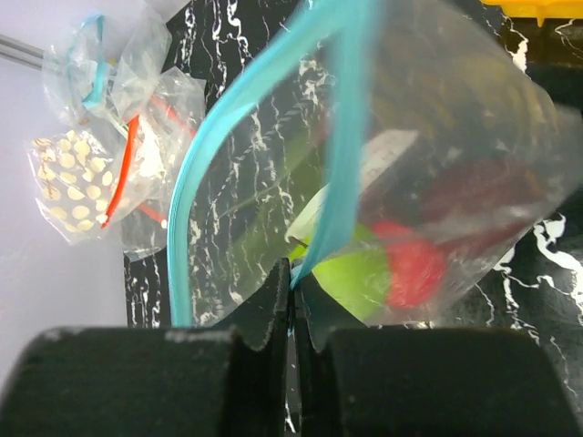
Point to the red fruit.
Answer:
(414,269)

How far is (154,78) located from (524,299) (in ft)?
1.934

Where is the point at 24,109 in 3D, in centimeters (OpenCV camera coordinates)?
(-51.8, -21.5, 67.4)

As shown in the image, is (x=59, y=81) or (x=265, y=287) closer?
(x=265, y=287)

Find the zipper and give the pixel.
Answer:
(342, 156)

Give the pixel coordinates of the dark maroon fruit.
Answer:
(484, 196)

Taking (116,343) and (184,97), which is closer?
(116,343)

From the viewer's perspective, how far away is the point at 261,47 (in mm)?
516

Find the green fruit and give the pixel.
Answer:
[364, 273]

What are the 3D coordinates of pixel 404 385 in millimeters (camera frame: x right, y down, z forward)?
(10, 14, 31)

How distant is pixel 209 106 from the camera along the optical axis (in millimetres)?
582

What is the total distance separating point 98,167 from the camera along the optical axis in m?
0.692

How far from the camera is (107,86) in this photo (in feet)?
1.918

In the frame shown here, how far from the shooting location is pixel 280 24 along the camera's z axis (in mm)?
498

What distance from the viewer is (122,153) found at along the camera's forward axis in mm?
686

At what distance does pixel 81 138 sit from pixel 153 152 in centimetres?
18.0

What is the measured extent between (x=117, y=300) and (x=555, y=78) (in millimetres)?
777

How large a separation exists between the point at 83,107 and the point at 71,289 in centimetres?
35.0

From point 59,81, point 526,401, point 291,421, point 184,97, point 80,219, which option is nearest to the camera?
point 526,401

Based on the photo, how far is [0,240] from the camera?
23.92 inches

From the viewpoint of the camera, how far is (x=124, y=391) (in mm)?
31
